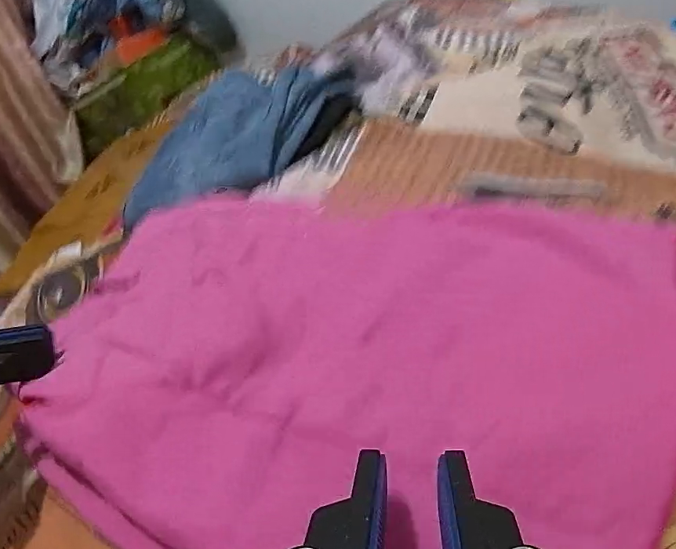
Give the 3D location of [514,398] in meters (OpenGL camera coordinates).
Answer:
(0.064, -0.044, -0.162)

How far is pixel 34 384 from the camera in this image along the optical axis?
0.188 meters

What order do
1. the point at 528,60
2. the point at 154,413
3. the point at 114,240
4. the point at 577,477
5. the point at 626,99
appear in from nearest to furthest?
the point at 577,477 < the point at 154,413 < the point at 626,99 < the point at 528,60 < the point at 114,240

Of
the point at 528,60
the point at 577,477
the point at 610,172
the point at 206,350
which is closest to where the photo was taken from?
the point at 577,477

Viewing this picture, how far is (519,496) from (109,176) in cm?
98.3

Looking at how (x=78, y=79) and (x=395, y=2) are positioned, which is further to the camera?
(x=78, y=79)

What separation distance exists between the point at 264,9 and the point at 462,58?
1.311 metres

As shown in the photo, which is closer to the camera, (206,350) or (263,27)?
(206,350)

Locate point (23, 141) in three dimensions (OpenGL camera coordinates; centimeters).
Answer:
(-122.6, 55.8, -154.5)

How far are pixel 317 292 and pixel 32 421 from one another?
0.146 metres

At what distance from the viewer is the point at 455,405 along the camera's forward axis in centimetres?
16.4

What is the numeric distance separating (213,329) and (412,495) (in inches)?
4.44

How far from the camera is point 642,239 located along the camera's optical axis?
0.227 metres

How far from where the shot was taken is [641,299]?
7.51 inches

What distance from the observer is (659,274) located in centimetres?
20.3

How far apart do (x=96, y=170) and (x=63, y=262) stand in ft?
1.906

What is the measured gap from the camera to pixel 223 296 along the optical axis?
225 millimetres

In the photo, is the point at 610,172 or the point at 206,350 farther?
the point at 610,172

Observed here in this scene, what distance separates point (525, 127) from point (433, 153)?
0.277 feet

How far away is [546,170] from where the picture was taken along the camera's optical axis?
347mm

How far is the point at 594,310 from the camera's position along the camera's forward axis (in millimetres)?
191

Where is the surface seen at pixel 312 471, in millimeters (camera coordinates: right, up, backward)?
(-9, -64, -148)

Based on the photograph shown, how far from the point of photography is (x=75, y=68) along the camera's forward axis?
5.433 ft
